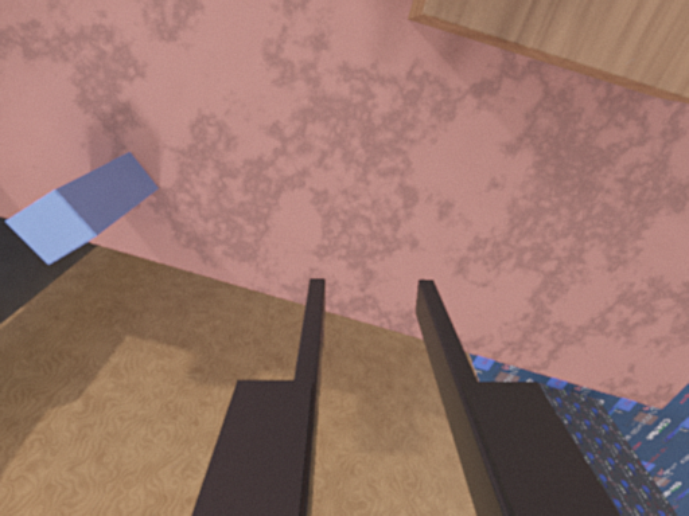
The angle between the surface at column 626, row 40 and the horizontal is 0°.
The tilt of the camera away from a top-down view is 28°.
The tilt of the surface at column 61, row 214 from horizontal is 0°.
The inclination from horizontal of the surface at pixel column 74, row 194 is 90°.
